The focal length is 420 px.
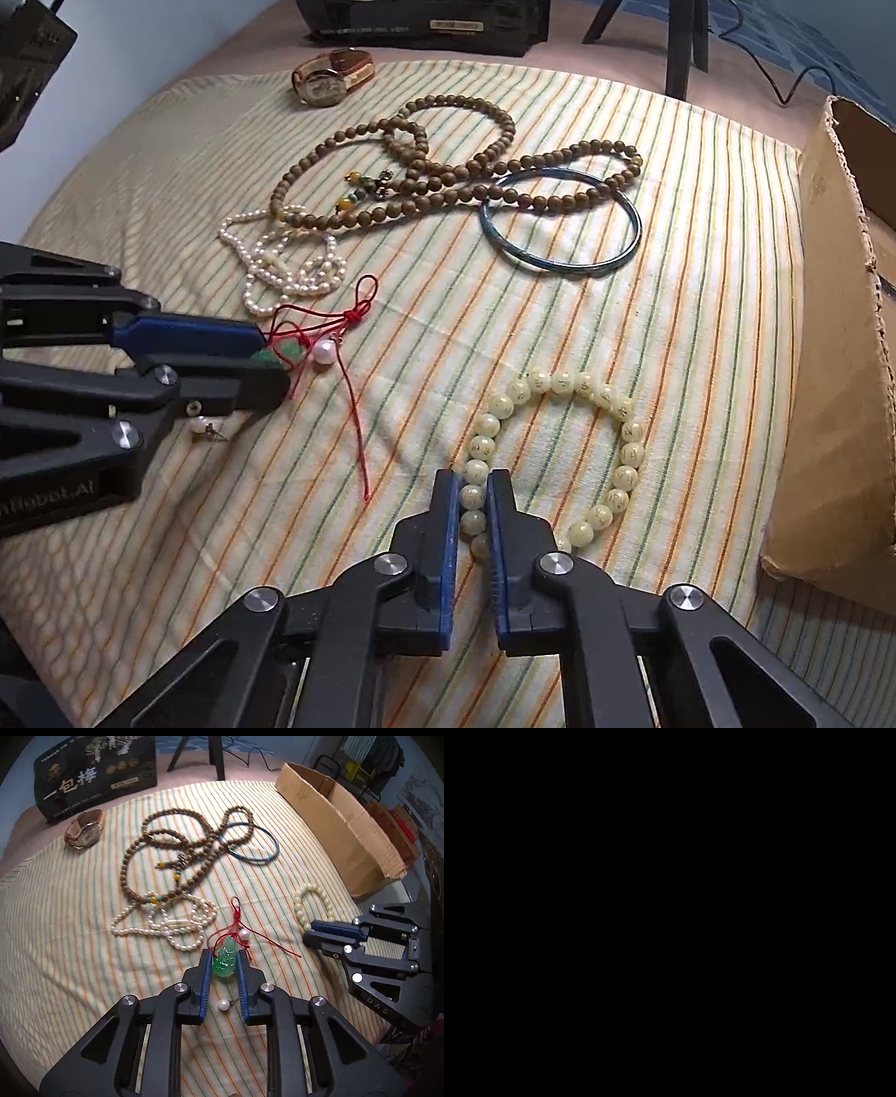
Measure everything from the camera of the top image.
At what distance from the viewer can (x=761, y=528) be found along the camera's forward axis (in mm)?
101

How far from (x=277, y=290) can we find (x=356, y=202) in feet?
0.18

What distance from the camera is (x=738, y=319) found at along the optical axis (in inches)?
5.28

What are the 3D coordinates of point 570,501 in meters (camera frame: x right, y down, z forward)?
(0.035, 0.041, 0.115)

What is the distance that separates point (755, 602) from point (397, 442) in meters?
0.13

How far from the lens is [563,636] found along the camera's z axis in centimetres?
6.3

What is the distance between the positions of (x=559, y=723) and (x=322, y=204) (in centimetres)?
22.4

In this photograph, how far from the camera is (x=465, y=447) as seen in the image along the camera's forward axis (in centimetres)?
12.6

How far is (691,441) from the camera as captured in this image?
11.8 cm

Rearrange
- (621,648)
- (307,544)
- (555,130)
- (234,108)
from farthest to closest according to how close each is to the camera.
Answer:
1. (234,108)
2. (555,130)
3. (307,544)
4. (621,648)

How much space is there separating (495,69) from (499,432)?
0.803ft

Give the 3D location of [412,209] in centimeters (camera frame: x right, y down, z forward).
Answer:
(-1.6, -6.5, 16.7)

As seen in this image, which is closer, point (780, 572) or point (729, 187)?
point (780, 572)

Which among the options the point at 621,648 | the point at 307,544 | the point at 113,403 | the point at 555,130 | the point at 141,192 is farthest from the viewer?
the point at 141,192

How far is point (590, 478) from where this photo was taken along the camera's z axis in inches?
4.63

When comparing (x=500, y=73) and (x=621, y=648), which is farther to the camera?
(x=500, y=73)

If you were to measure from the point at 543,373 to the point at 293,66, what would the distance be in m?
0.36

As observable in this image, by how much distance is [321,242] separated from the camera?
0.563 ft

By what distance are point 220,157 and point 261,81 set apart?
112 mm

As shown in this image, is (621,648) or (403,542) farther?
(403,542)

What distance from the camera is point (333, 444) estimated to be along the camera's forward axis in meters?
0.13

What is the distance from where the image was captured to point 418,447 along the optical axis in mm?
127

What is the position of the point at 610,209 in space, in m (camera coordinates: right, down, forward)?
(0.071, -0.069, 0.167)
